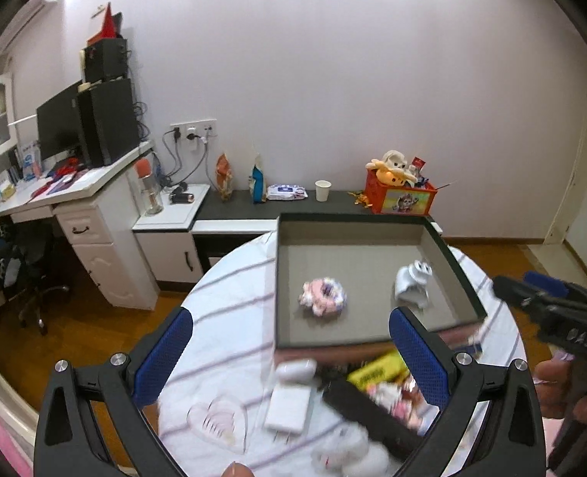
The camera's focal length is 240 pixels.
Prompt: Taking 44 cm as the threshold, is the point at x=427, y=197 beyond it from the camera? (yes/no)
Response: yes

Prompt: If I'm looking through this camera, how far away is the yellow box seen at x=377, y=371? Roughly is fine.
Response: about 22 cm

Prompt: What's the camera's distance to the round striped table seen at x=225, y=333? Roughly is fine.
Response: about 27 cm

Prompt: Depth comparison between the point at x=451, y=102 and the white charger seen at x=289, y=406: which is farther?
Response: the point at x=451, y=102

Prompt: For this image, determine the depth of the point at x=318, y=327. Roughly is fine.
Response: about 29 cm

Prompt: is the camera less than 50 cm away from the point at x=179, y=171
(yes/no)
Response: no

